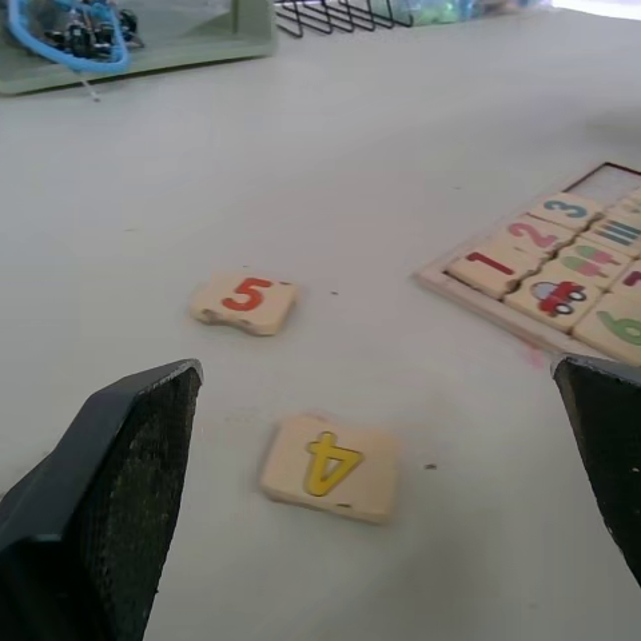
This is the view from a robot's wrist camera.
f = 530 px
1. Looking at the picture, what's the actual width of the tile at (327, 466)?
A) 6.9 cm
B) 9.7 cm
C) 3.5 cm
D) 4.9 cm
C) 3.5 cm
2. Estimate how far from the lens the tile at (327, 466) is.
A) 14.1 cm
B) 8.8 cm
A) 14.1 cm
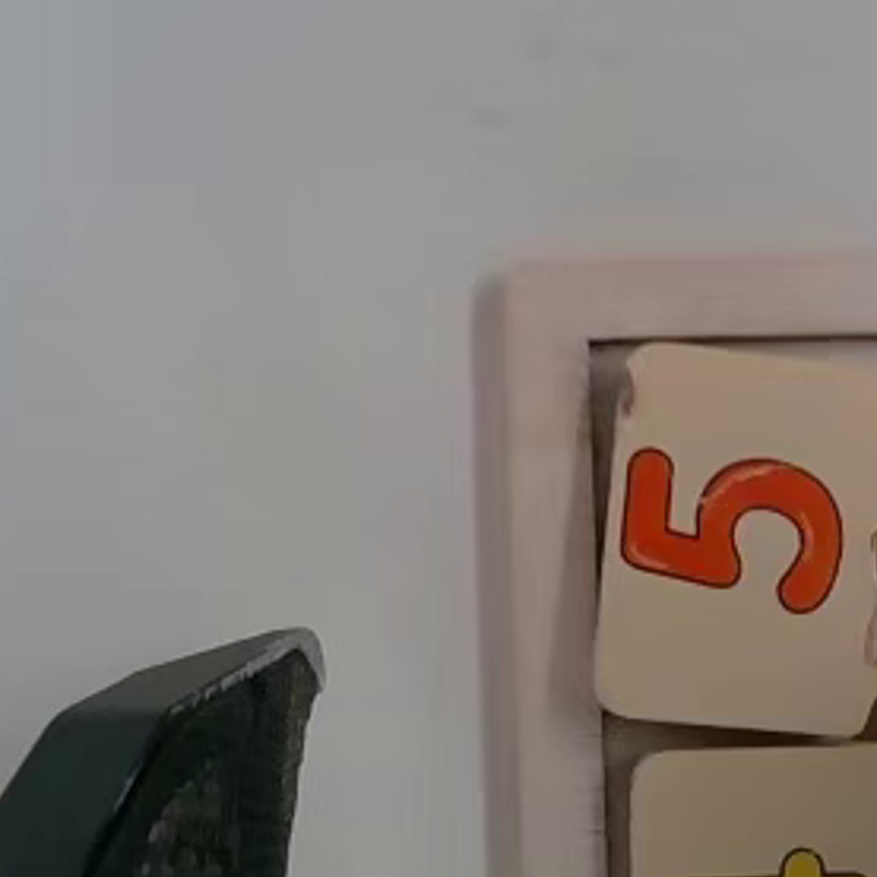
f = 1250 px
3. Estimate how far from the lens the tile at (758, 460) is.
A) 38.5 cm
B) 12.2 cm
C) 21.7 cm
B) 12.2 cm
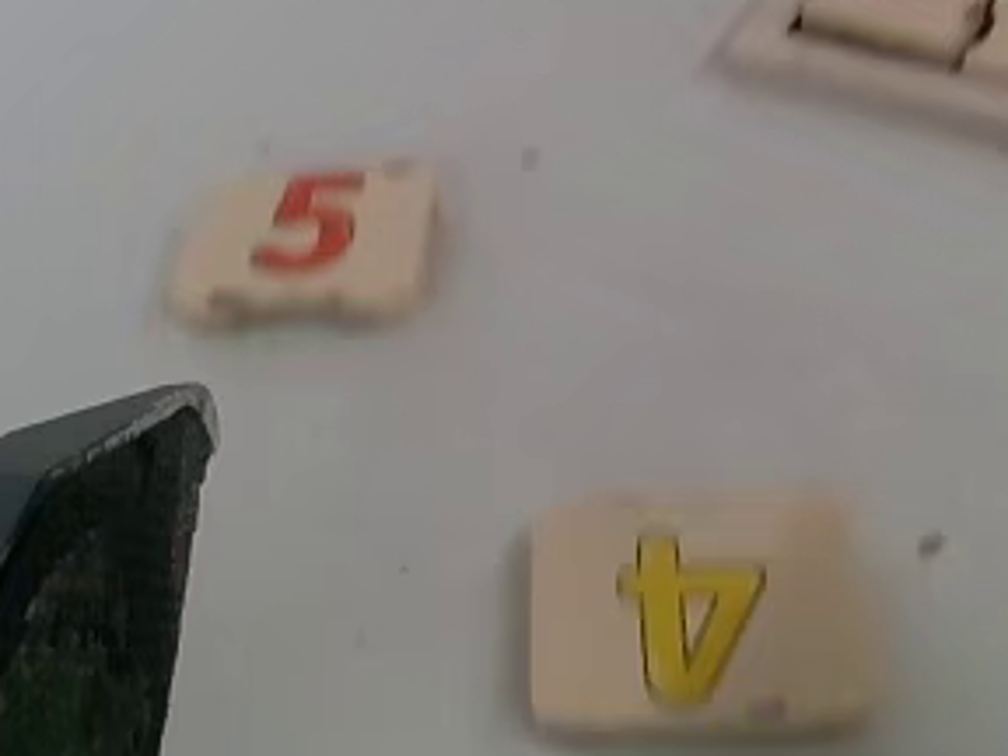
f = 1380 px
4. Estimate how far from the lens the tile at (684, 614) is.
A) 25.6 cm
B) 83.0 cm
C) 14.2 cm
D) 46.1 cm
C) 14.2 cm
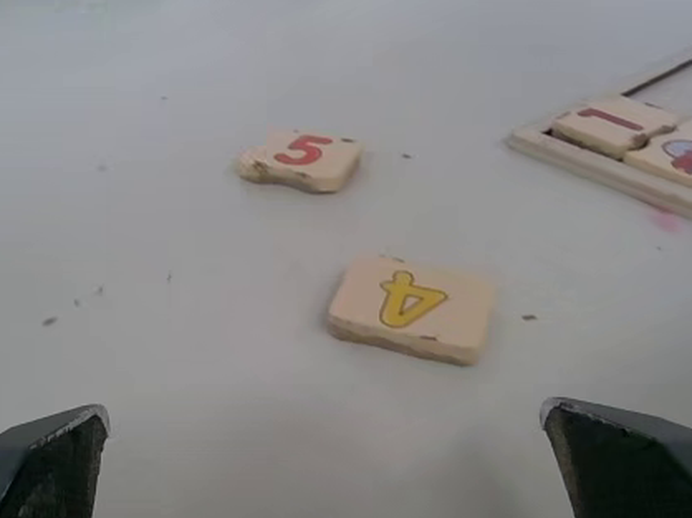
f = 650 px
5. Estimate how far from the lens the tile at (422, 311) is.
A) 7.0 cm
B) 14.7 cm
B) 14.7 cm
